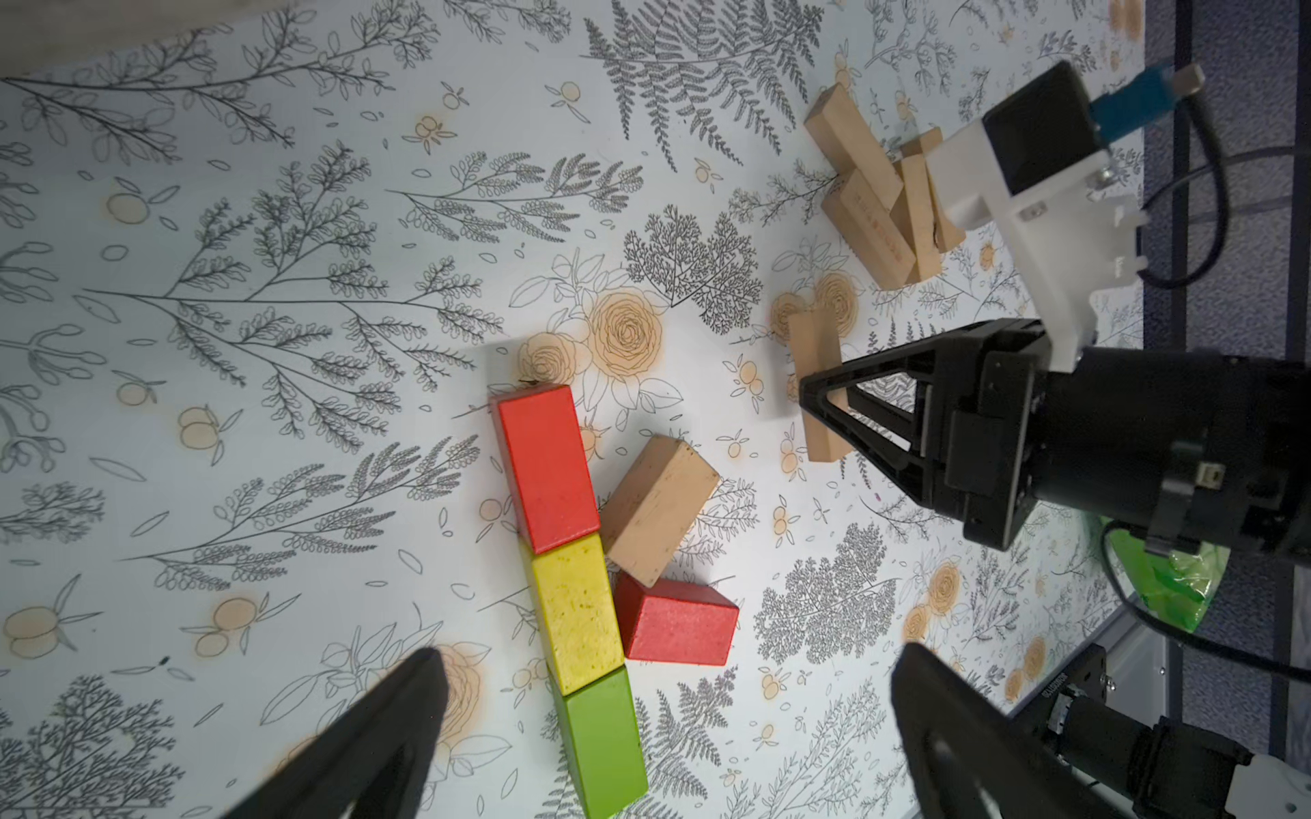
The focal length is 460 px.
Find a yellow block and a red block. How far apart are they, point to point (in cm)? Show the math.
Yellow block: at (567, 572), depth ≈ 19.0 cm
Red block: at (534, 419), depth ≈ 18.1 cm
Difference across the image ≈ 6.1 cm
Depth difference = 19.0 - 18.1 = 0.9 cm
Straight-line distance = sqrt(difference across the image^2 + depth difference^2) = sqrt(6.1^2 + 0.9^2) = 6.2 cm
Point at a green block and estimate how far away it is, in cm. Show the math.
Pixel: (598, 718)
Edge pixels: (566, 752), (639, 736)
Size in the image = sqrt((639 - 566)^2 + (752 - 736)^2) = 75 px
Real size ≈ 3.3 cm
Depth = focal length * real size / size in the image = 460 * 3.3 / 75 = 20.2 cm
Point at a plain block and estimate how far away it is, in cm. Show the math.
Pixel: (666, 487)
Edge pixels: (616, 564), (693, 449)
Size in the image = sqrt((693 - 616)^2 + (564 - 449)^2) = 138 px
Real size ≈ 5.9 cm
Depth = focal length * real size / size in the image = 460 * 5.9 / 138 = 19.7 cm
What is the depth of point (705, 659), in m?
0.23
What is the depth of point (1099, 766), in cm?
41.8
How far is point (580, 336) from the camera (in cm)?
21.7
